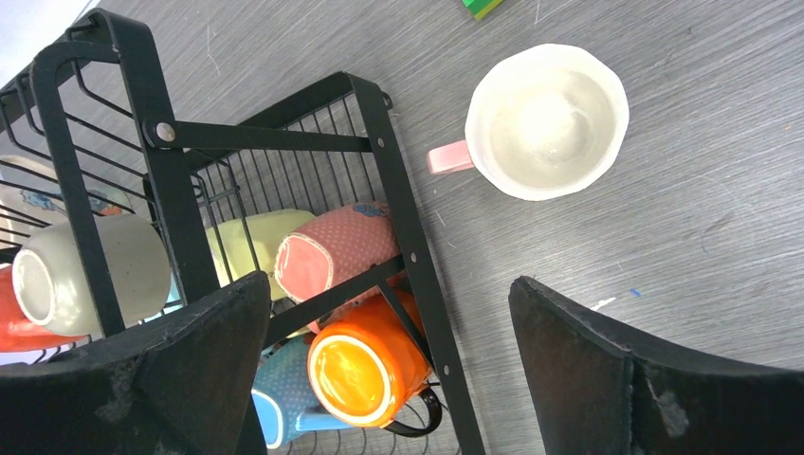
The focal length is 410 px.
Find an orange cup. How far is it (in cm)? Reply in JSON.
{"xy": [367, 364], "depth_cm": 29.5}
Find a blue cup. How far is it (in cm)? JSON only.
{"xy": [291, 412], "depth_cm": 32.0}
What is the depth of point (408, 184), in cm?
35.5
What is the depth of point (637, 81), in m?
0.291
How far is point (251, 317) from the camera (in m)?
0.129
